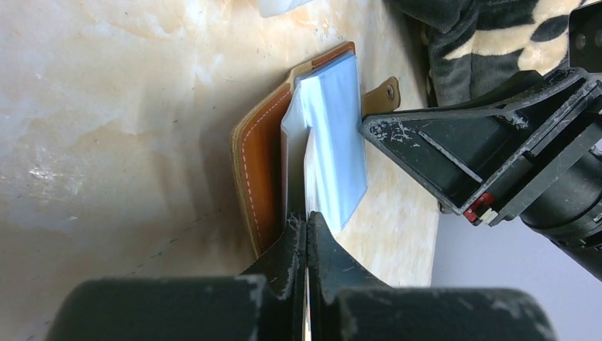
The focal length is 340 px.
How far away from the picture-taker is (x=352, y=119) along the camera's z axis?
0.21 m

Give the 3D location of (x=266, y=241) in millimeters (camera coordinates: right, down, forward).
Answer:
(-13, 27, 129)

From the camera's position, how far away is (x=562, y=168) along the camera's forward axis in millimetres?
181

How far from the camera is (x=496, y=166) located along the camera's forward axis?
0.19m

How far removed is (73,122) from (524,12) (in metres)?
0.33

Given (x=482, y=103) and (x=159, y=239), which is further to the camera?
(x=482, y=103)

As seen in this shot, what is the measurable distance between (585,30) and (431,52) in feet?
0.42

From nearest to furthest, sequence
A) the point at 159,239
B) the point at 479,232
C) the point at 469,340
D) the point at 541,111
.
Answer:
the point at 469,340 < the point at 159,239 < the point at 541,111 < the point at 479,232

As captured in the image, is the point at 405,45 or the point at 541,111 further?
the point at 405,45

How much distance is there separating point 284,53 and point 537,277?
2.338 feet

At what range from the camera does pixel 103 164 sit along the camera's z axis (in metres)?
0.09

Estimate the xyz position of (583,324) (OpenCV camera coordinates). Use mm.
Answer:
(512, 279, 586)

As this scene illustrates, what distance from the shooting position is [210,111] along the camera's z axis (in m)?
0.12

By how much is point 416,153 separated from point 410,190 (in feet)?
0.75

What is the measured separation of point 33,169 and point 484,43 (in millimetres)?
352

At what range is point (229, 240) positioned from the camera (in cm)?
14.0

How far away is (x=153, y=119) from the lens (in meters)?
0.10

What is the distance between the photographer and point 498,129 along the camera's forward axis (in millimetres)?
196

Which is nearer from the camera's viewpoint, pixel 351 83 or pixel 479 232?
pixel 351 83

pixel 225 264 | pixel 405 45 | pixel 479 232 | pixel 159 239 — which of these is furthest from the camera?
pixel 479 232

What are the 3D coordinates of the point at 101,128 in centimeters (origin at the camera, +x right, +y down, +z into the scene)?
(-5.4, -1.1, 9.1)

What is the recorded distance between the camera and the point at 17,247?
0.253 feet

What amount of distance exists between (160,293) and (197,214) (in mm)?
94
